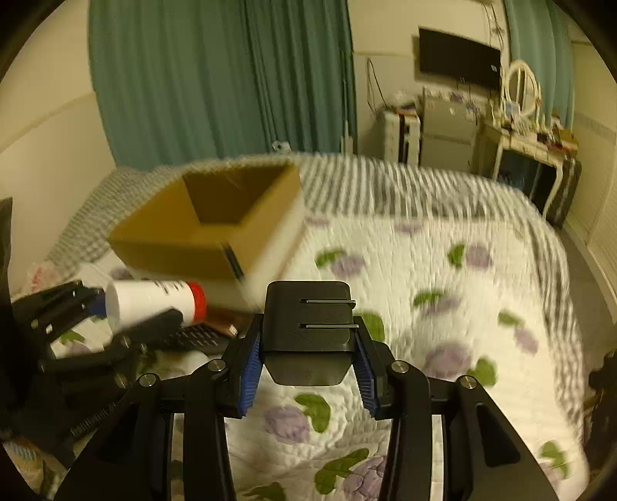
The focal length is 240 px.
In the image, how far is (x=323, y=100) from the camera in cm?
182.5

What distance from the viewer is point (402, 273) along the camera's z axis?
303mm

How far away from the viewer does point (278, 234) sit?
263 millimetres

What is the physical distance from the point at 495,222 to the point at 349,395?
12.83 inches

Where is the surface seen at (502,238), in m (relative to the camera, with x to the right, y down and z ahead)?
(0.292, -0.031, 0.269)

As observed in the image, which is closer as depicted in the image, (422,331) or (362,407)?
(362,407)

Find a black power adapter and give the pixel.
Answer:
[308,335]

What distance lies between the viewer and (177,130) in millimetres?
1155

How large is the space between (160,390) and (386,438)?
7.98 inches

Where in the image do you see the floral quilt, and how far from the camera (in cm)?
(423, 270), 30.2 cm

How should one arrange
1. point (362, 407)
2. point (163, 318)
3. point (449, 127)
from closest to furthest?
point (163, 318) < point (362, 407) < point (449, 127)

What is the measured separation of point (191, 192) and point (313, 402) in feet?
1.265

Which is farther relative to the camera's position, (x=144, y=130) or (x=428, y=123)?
(x=428, y=123)

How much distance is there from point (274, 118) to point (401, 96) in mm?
1248

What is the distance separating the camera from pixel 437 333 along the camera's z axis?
0.673 ft

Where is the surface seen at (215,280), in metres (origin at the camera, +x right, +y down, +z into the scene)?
(-0.088, 0.020, 0.213)

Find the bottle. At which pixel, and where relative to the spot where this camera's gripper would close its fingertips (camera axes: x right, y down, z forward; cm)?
(150, 301), offset (-11.1, -0.6, 0.9)

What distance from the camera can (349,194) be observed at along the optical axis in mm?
425

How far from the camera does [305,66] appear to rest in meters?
1.625

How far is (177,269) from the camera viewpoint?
218mm
